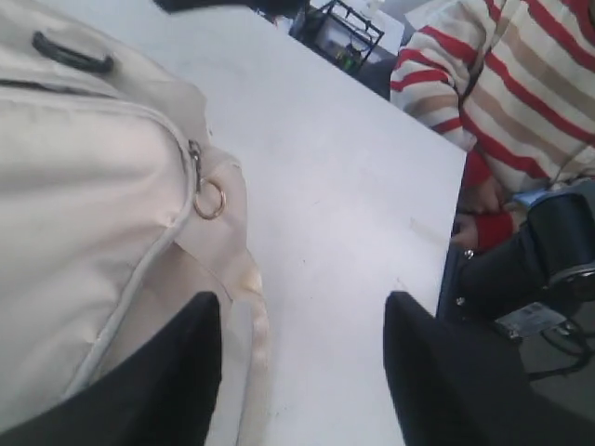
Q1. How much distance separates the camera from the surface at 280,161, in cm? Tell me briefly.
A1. Approximately 53.7 centimeters.

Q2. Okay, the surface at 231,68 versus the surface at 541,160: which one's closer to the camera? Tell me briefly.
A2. The surface at 231,68, I think.

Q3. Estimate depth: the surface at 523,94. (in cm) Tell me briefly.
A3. It's 69.6 centimeters away.

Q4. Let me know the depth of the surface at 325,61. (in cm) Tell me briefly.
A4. About 71.6 centimeters.

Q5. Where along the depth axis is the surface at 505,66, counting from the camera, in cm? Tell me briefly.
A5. Looks like 70.2 centimeters.

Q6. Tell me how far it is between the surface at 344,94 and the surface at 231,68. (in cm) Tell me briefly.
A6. They're about 17.2 centimeters apart.

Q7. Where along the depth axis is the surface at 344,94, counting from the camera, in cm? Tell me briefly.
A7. Roughly 67.8 centimeters.

